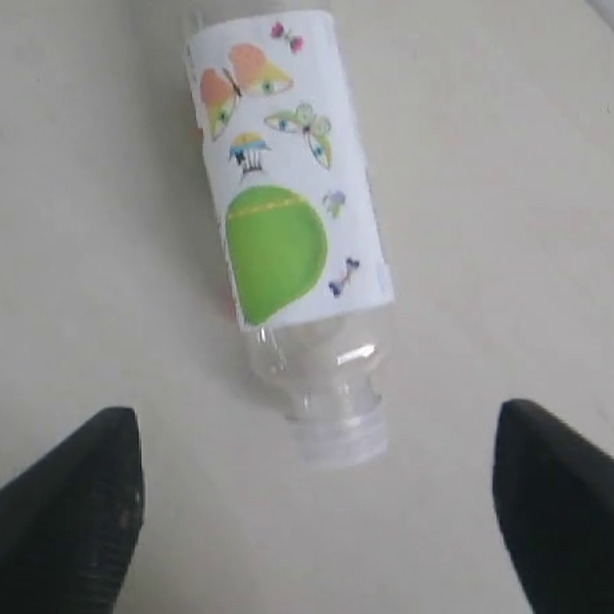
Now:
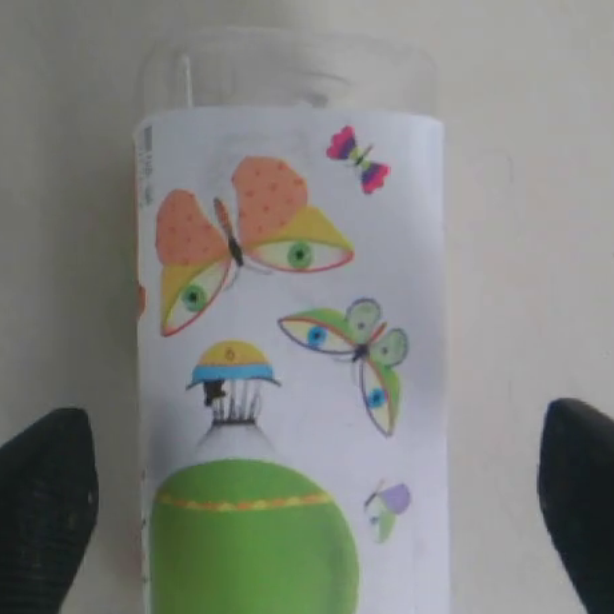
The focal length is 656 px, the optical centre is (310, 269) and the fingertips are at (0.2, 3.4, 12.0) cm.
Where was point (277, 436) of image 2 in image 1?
[273, 174]
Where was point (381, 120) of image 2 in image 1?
[294, 15]
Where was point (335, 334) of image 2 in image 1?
[292, 122]
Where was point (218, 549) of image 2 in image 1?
[256, 229]
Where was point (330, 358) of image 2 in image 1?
[291, 134]
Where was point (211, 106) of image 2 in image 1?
[213, 25]
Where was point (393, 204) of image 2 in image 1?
[309, 56]
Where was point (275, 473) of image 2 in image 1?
[275, 189]
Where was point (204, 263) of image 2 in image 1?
[224, 98]
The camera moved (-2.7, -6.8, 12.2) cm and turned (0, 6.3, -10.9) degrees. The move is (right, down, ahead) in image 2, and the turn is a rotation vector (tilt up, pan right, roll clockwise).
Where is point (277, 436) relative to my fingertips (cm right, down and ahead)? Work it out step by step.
Match in image 1: (273, 174)
Lens distortion: small
Corrected for the turn = (273, 174) rotated by (0, -6.3, 10.9) degrees = (219, 161)
Parallax in y = 161 - 436 = -275 px
Pixels from centre = 161 - 269 = -108 px
Depth = (focal length * move down - pixels from centre * move ahead) / parallax = (656 * (-6.8) - (-108) * 12.2) / (-275) = (-4460.8 - (-1317.6)) / (-275) = -3143.2 / (-275) = 11.4 cm
Right of the camera = (x - centre x) * depth / focal length = (277 - 310) * 11.4 / 656 = -0.6 cm
Down from the camera = (y - centre y) * depth / focal length = (436 - 269) * 11.4 / 656 = 2.9 cm
Offset = (right, down, depth) - fingertips = (-0.6, 2.9, 11.4) - (0.2, 3.4, 12.0) = (-0.8, -0.5, -0.6) cm
Between the fingers? yes
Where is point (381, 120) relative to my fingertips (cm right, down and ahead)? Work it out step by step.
Match in image 1: (294, 15)
Lens distortion: small
Corrected for the turn = (294, 15) rotated by (0, -6.3, 10.9) degrees = (271, 9)
Parallax in y = 9 - 120 = -111 px
Pixels from centre = 9 - 269 = -260 px
Depth = (focal length * move down - pixels from centre * move ahead) / parallax = (656 * (-6.8) - (-260) * 12.2) / (-111) = (-4460.8 - (-3172)) / (-111) = -1288.8 / (-111) = 11.6 cm
Right of the camera = (x - centre x) * depth / focal length = (381 - 310) * 11.6 / 656 = 1.3 cm
Down from the camera = (y - centre y) * depth / focal length = (120 - 269) * 11.6 / 656 = -2.6 cm
Offset = (right, down, depth) - fingertips = (1.3, -2.6, 11.6) - (0.2, 3.4, 12.0) = (1.1, -6.0, -0.4) cm
Between the fingers? no
